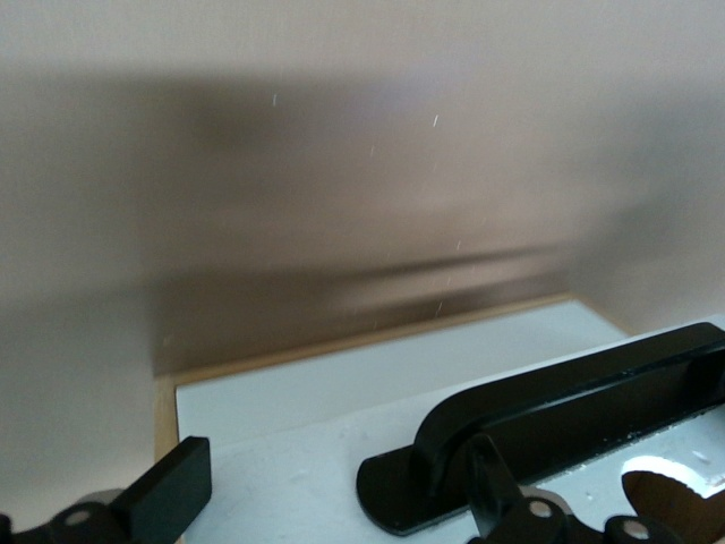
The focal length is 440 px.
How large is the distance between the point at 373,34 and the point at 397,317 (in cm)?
19.0

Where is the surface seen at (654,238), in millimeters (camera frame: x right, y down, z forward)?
(280, -37, 423)

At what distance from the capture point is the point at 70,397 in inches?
9.91

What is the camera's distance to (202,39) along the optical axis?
0.640 feet

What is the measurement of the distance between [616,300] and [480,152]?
26.6cm

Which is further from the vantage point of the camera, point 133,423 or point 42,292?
point 133,423

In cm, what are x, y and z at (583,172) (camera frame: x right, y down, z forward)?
(16.9, -8.1, 33.9)

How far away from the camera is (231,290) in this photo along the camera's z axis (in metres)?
0.262

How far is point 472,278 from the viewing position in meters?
0.345

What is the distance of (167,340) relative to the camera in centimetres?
26.0

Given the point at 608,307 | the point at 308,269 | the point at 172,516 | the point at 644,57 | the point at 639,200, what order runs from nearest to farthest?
1. the point at 172,516
2. the point at 308,269
3. the point at 644,57
4. the point at 639,200
5. the point at 608,307

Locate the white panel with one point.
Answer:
[340, 397]

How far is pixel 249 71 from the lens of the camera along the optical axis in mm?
210

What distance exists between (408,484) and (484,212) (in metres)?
0.204

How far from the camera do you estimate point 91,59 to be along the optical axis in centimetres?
18.3

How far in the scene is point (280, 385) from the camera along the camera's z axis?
28.2 centimetres

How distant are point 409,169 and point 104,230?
17.2 centimetres

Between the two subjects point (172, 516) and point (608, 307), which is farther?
point (608, 307)
